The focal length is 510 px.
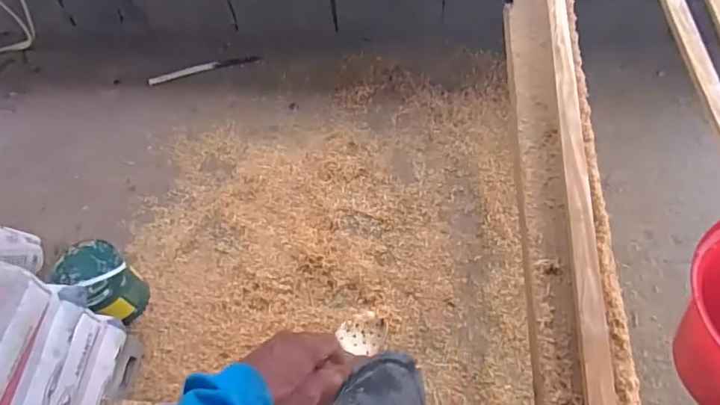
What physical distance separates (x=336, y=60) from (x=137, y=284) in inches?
43.35

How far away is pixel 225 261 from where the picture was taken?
1575 mm

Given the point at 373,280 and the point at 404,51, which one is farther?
the point at 404,51

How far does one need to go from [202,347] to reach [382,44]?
132.0 cm

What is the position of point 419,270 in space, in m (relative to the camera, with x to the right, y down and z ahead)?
(0.174, 0.198, 1.504)

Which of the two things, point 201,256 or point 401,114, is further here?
point 401,114

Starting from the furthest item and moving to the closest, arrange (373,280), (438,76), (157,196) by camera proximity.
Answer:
(438,76), (157,196), (373,280)

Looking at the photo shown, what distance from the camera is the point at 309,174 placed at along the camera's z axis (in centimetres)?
171.8

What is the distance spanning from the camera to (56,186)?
179.8cm

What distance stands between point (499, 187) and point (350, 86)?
26.93 inches

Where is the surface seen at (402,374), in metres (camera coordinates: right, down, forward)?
(0.057, 0.227, 0.677)

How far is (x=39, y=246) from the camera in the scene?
1619 mm

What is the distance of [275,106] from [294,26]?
415 millimetres

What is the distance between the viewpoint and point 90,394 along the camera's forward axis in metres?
1.201

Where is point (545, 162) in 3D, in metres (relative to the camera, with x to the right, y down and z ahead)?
(0.371, -0.080, 1.028)

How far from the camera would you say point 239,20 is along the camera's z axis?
2.064m

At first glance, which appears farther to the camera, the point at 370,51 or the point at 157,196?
the point at 370,51

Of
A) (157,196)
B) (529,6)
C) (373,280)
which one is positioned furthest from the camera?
(157,196)

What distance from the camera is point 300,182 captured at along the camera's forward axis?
67.02 inches

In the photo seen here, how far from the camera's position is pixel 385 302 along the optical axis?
145.7cm

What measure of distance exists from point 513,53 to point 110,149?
1436 mm

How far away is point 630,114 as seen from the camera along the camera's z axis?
71.18 inches

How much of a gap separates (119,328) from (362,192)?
0.802 meters
